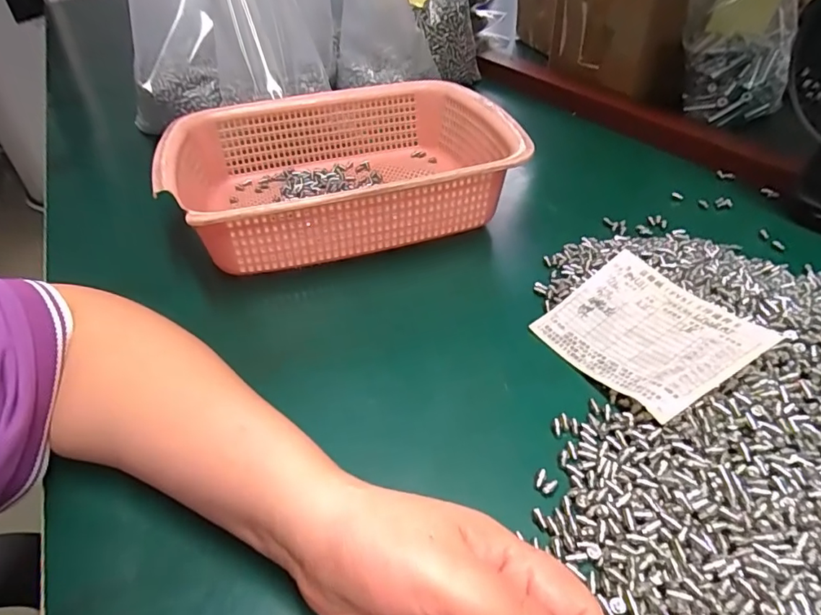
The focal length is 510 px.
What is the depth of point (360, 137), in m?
0.432
